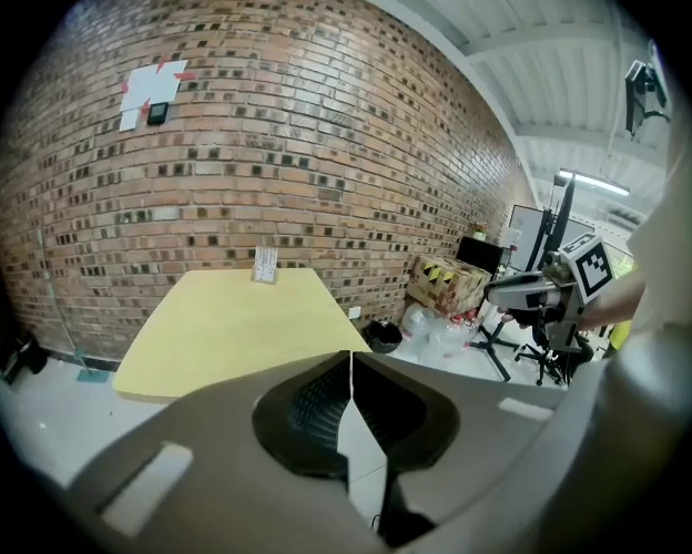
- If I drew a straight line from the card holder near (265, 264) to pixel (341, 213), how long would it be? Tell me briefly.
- Roughly 17.6in.
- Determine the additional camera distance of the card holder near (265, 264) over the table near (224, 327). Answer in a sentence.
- The gap is 9.5in.
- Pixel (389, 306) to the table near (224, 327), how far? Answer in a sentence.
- That's roughly 45.1in.
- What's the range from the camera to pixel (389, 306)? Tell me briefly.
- About 51.3in.
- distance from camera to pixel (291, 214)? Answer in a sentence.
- It's roughly 28.3in from the lens.
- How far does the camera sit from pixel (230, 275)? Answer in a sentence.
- I'd say 25.4in.
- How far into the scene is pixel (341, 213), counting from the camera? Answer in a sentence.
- Its depth is about 32.2in.
